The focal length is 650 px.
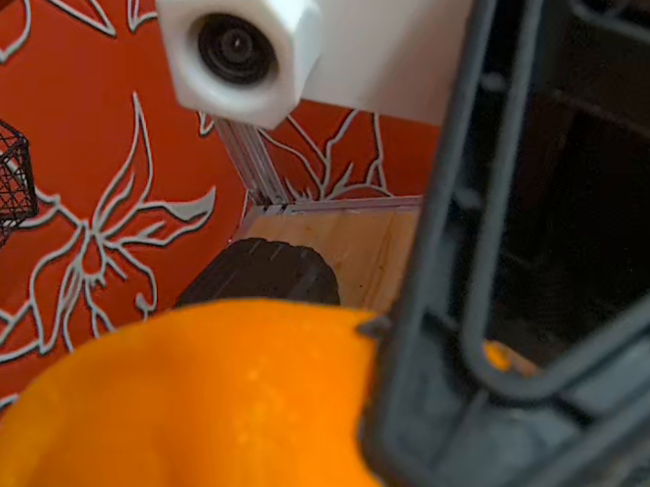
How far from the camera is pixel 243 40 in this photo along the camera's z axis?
14.8 centimetres

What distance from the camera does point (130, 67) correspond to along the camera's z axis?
0.716 meters

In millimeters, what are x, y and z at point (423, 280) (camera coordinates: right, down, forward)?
(11, 4, 74)

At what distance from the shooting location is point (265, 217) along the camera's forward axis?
0.846 meters

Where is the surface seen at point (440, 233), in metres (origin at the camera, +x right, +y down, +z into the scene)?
(0.013, -0.001, 0.078)

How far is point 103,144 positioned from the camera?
2.232 ft

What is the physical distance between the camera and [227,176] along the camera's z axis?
0.864 metres

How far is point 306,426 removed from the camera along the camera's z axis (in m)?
0.063

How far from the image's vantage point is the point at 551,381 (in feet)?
0.218

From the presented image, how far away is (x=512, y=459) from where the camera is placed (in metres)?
0.064

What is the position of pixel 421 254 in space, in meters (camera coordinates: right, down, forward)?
(0.011, 0.001, 0.075)

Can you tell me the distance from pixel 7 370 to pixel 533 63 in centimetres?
59.8

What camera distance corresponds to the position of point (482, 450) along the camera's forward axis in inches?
2.54

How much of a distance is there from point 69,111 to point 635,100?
0.635 metres

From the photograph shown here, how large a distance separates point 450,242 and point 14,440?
0.053 m

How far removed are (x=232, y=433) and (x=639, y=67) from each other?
0.069 metres
